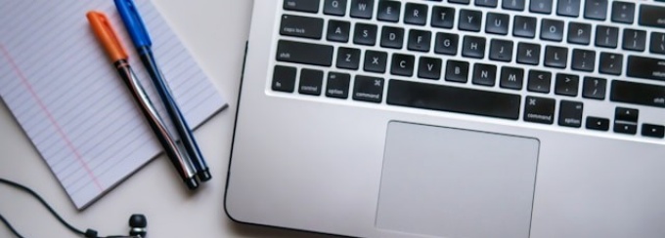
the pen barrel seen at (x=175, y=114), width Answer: The pen barrel seen at (x=175, y=114) is approximately 0.009 metres in width.
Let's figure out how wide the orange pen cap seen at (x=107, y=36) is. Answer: A gripper closing on the orange pen cap seen at (x=107, y=36) needs an opening of about 0.013 metres.
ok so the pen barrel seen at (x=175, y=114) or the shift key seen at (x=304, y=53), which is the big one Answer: The larger object between the pen barrel seen at (x=175, y=114) and the shift key seen at (x=304, y=53) turns out to be the pen barrel.
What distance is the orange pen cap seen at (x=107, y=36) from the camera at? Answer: Looking through the camera, the orange pen cap seen at (x=107, y=36) is about 0.740 metres away.
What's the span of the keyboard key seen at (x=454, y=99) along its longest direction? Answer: The physical length of the keyboard key seen at (x=454, y=99) comes to roughly 0.091 metres.
